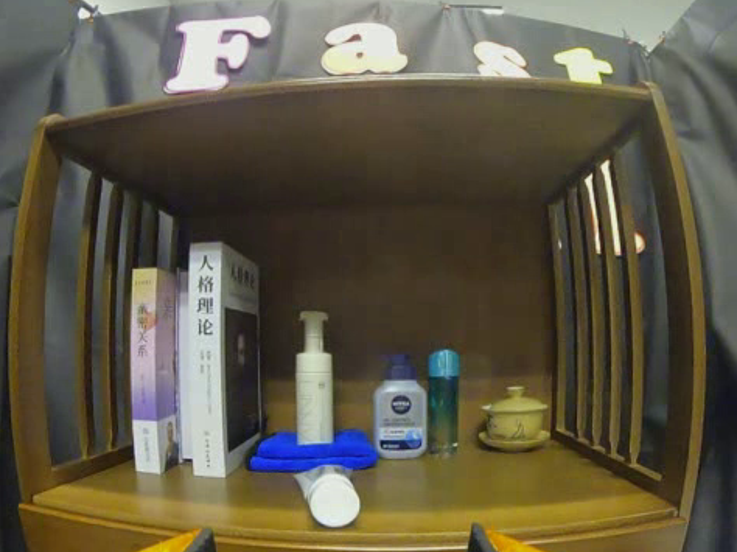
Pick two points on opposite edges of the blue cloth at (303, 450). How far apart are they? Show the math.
Actual size ≈ 12.9 cm
Opposite edges: (253, 453), (374, 448)
Size in the image = √((374 - 253)² + (453 - 448)²) = 121 px
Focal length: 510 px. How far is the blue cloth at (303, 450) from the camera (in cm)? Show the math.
Distance = focal length × actual size / size in the image = 510 × 12.9 / 121 = 54.4 cm
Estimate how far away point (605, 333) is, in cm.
48.9
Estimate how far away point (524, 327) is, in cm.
68.2
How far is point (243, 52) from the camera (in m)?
1.276
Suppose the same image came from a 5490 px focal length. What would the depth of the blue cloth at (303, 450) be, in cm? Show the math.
Distance = focal length × actual size / size in the image = 5490 × 12.9 / 121 = 585.3 cm
